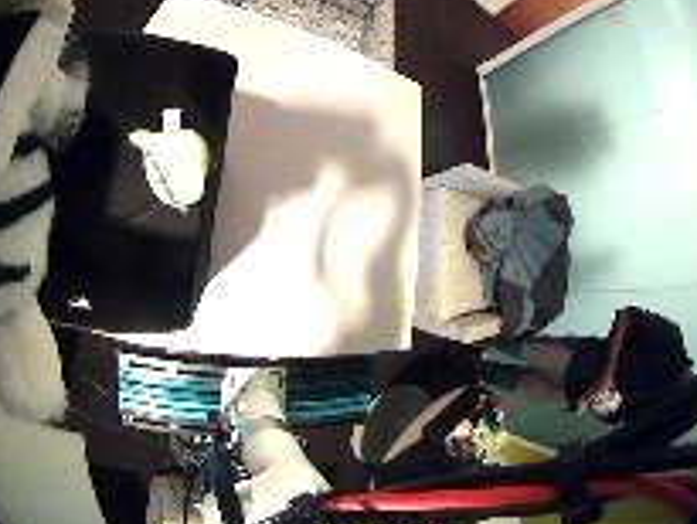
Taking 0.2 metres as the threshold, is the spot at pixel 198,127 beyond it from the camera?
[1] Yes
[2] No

[1]

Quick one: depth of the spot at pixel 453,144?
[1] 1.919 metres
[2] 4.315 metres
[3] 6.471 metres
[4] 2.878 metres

[1]

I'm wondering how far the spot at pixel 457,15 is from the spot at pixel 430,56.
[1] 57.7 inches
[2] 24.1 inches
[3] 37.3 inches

[1]

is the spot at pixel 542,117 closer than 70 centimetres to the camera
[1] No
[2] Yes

[1]

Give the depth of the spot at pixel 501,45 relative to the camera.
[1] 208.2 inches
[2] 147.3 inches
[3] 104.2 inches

[3]

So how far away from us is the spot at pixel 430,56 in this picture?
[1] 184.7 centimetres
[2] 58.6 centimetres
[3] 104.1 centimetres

[1]

